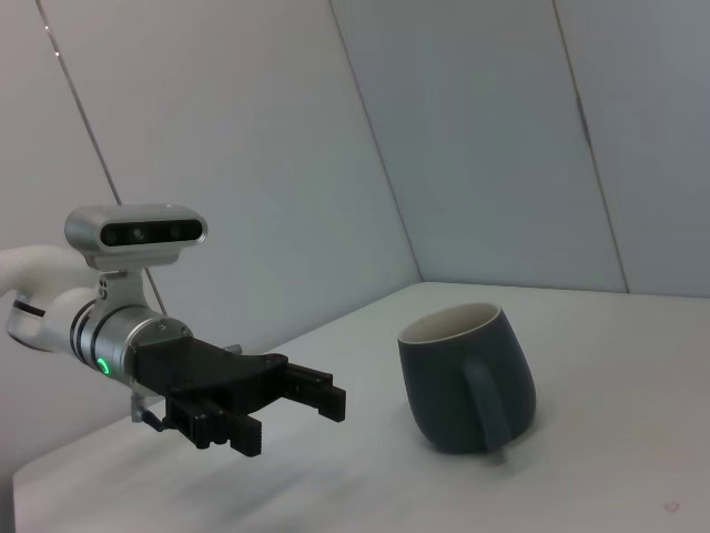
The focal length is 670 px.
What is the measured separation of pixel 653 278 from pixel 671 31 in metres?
0.23

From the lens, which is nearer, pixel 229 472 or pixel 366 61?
pixel 229 472

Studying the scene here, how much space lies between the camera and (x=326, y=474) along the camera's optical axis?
0.52 m

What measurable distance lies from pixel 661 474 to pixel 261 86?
28.62 inches

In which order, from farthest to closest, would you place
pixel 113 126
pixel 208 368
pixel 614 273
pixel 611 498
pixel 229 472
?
1. pixel 113 126
2. pixel 614 273
3. pixel 229 472
4. pixel 208 368
5. pixel 611 498

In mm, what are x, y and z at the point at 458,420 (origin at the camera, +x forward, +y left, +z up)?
(467, -67, -106)

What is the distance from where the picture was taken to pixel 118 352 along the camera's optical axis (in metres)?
0.46

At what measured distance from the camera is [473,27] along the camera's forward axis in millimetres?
731

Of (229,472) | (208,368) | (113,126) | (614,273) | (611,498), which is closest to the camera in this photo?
(611,498)

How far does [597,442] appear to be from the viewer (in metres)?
0.44

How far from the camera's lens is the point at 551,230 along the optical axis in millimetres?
744

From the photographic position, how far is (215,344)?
2.996 ft

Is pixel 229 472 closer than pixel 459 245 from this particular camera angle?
Yes

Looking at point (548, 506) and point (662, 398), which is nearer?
point (548, 506)

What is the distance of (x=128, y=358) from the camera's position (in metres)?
0.46

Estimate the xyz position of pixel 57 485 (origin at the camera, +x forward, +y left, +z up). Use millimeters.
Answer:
(682, 307, -219)

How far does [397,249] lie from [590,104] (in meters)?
0.44

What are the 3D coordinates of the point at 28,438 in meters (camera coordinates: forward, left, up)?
(0.811, 0.400, -0.204)

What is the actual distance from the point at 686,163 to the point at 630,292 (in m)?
0.16

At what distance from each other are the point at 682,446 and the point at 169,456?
46.2 centimetres

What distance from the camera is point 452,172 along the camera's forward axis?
2.823 feet

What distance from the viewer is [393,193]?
39.73 inches

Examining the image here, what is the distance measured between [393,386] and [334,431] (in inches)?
3.26
